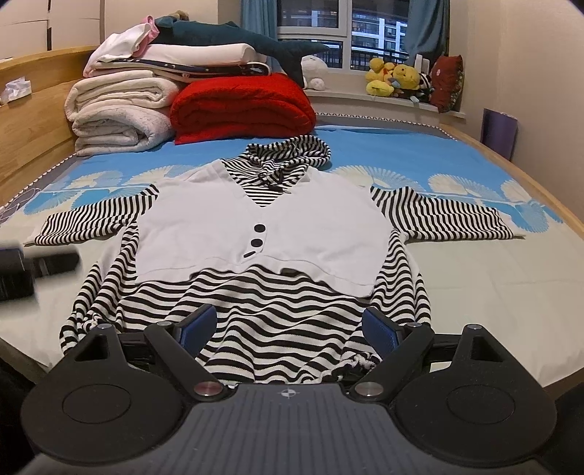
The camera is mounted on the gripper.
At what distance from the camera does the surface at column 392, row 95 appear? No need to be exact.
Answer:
54 in
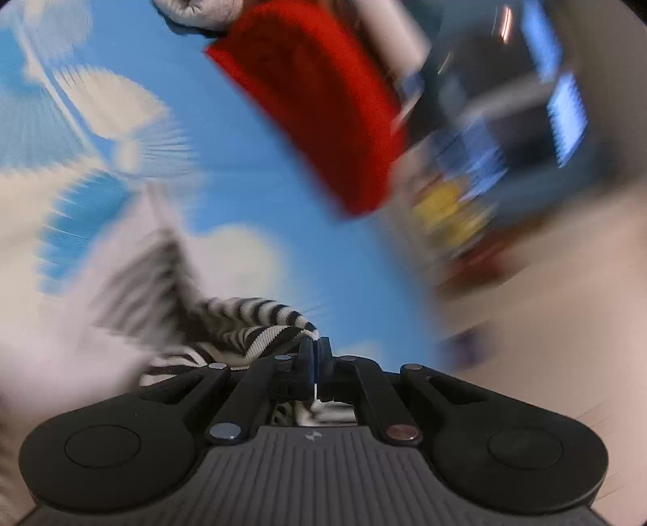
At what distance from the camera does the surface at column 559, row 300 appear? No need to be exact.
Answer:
52 in
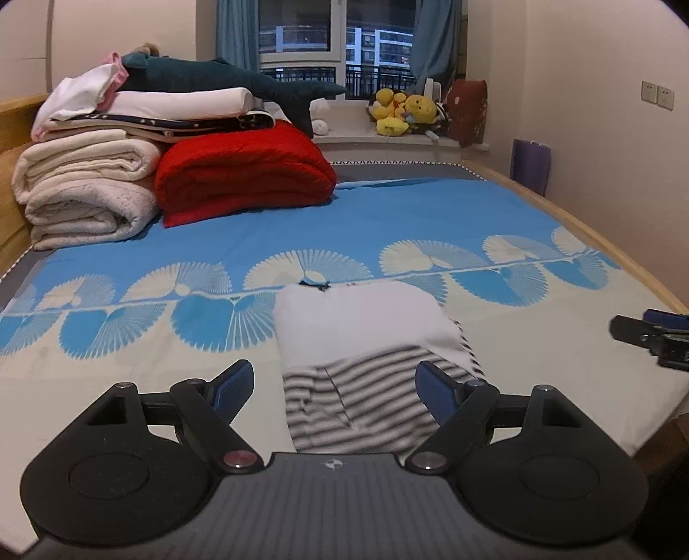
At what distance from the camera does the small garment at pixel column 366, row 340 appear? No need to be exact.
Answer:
17 in
